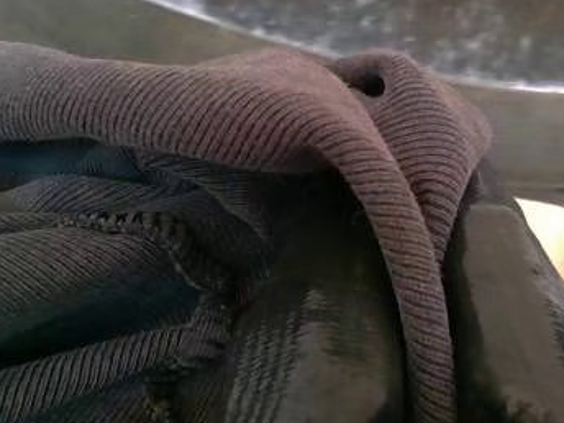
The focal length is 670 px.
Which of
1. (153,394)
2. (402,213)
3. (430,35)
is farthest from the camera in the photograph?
(430,35)

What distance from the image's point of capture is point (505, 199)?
0.073m

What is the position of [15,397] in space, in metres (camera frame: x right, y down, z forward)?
(-0.032, 0.022, 0.086)

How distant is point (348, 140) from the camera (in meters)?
0.064

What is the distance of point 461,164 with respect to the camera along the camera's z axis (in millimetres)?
70

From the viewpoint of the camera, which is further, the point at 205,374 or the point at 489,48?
the point at 489,48

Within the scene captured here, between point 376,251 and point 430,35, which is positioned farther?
point 430,35

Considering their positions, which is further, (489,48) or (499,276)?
(489,48)

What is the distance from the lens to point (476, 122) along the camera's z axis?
0.081 meters

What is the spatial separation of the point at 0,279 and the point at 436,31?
0.298 m

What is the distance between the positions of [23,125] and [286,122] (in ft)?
0.133

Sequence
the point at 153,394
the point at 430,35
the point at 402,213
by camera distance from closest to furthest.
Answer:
the point at 402,213 → the point at 153,394 → the point at 430,35

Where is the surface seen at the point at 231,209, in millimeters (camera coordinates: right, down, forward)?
(-6, 0, 87)

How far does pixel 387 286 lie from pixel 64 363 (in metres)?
0.046

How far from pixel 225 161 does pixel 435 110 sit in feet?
0.080

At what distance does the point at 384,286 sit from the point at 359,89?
3.1 centimetres

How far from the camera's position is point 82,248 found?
0.089 metres

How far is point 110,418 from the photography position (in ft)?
0.296

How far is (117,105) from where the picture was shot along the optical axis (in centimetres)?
7.5

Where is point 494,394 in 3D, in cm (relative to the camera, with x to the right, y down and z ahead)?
(1.8, 1.5, 5.6)

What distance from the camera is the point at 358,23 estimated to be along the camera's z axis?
331 millimetres

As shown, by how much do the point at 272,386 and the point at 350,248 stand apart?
0.64 inches

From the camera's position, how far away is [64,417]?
8.9 centimetres
